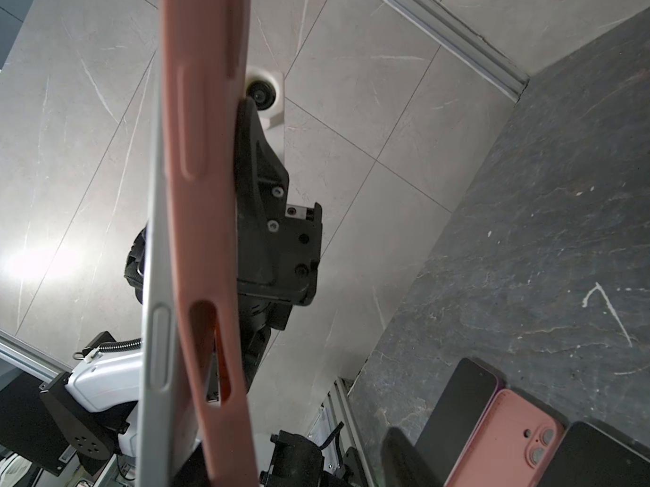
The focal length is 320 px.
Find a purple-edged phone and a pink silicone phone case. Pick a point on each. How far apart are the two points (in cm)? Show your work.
Purple-edged phone: pixel (473, 385), depth: about 36.2 cm
Pink silicone phone case: pixel (203, 4), depth: about 5.1 cm
Offset across the image: about 27.2 cm
Depth offset = 36.2 - 5.1 = 31.1 cm
Total distance = sqrt(offset across the image^2 + depth offset^2) = sqrt(27.2^2 + 31.1^2) = 41.3 cm
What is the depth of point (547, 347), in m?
0.313
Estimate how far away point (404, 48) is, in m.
0.682
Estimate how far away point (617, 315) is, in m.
0.270
